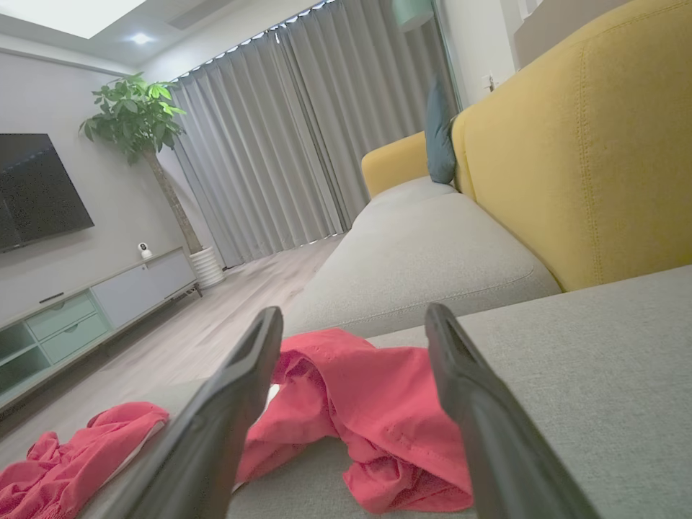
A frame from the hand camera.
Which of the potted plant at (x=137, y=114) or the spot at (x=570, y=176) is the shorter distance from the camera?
The spot at (x=570, y=176).
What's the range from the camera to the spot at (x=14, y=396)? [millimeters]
1698 mm.
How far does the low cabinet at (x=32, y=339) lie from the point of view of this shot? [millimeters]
1875 mm.
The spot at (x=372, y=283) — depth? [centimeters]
73.7 cm.
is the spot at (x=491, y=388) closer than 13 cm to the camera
Yes.
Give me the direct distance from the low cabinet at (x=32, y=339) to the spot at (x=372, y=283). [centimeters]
213.6 cm.
